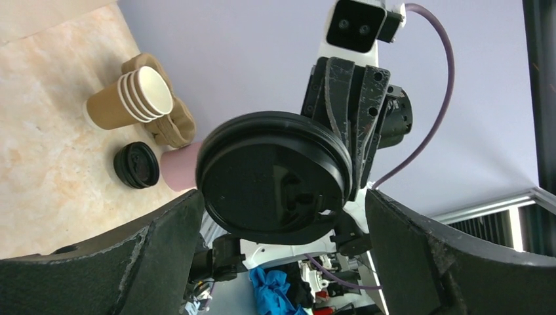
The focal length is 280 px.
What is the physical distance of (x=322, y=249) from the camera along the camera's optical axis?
569 mm

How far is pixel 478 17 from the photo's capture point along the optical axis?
2.270ft

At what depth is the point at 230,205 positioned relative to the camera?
0.509 feet

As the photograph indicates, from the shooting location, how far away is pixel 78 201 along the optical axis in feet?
1.43

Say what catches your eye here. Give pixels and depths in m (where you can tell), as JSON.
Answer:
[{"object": "lid", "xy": [275, 178], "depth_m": 0.141}, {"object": "pulp tray", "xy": [177, 125]}]

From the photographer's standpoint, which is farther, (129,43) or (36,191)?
(129,43)

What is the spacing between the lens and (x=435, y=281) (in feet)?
0.26

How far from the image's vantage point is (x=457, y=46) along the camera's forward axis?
2.356 feet

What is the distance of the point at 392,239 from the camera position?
0.11m

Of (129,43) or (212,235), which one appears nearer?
(129,43)

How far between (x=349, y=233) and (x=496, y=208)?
1.924 feet

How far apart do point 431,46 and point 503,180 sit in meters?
0.46

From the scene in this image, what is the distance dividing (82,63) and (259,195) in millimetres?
561

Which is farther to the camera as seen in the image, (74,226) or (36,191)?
(74,226)

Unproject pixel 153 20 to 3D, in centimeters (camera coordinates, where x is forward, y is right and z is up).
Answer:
(77.4, -35.5, 37.9)

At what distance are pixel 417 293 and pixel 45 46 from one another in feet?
2.02

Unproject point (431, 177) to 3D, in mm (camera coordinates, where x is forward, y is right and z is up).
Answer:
(845, 447, -60)

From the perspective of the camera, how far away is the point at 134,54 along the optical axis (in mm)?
702
